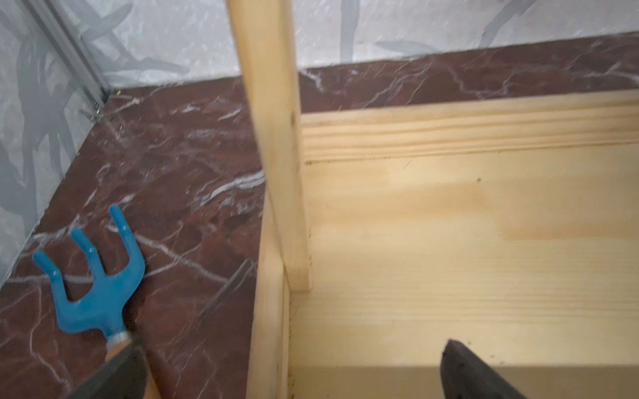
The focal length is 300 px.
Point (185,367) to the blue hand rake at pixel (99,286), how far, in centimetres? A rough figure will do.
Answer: 10cm
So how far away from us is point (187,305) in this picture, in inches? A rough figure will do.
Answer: 9in
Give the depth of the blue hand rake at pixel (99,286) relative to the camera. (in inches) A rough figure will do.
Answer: 9in
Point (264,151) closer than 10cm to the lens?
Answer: no
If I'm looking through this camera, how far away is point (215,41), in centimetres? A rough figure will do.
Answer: 41cm
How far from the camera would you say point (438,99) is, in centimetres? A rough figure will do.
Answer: 36cm
